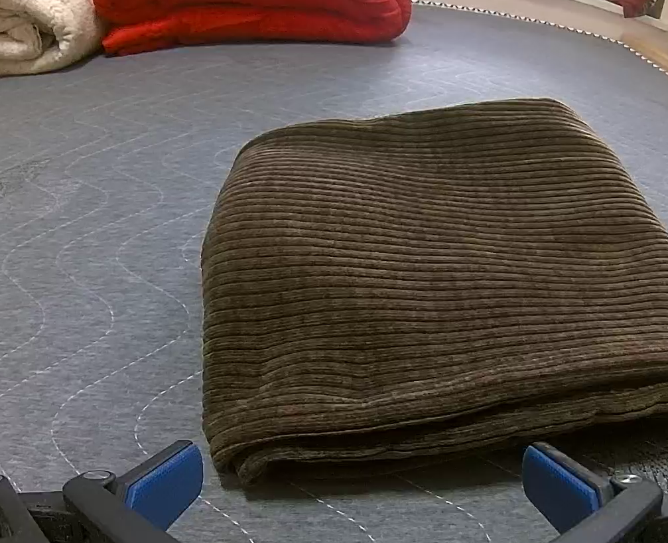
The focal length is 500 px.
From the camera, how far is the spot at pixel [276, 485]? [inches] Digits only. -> 9.2
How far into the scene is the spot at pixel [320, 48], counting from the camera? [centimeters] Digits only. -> 86.4
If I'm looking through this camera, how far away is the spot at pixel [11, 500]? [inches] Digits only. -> 3.0
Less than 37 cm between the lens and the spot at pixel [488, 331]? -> Yes.
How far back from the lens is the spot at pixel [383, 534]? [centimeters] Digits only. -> 21.4
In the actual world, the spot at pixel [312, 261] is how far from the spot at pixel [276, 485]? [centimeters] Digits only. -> 11.7
